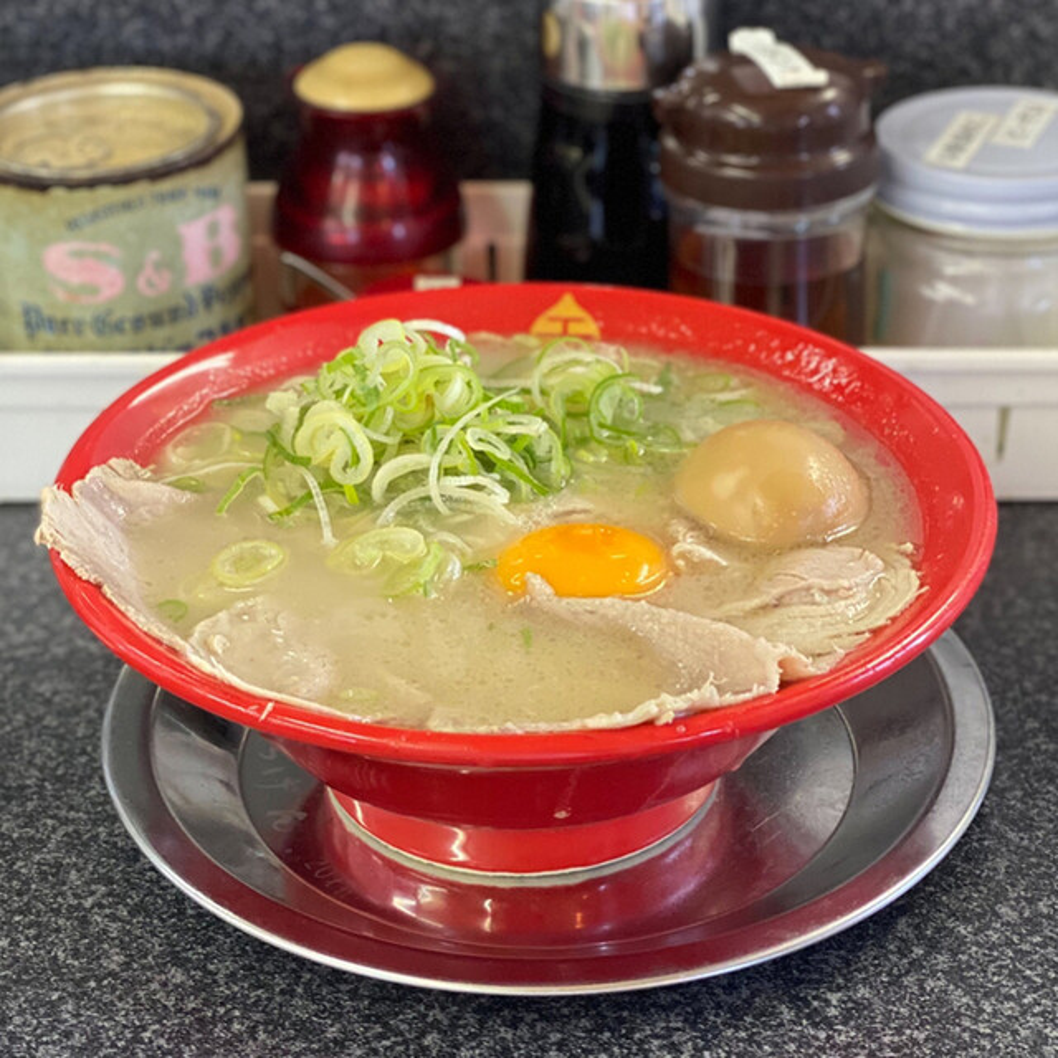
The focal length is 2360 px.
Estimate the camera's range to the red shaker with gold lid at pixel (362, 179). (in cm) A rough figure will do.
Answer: 76 cm
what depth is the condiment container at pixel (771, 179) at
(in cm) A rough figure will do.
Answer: 71 cm
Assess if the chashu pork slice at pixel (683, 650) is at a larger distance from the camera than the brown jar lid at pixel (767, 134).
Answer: nope
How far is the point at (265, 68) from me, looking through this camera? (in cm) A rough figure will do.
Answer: 82 cm
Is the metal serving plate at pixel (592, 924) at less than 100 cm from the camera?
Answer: yep
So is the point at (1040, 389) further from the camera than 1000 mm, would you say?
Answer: nope
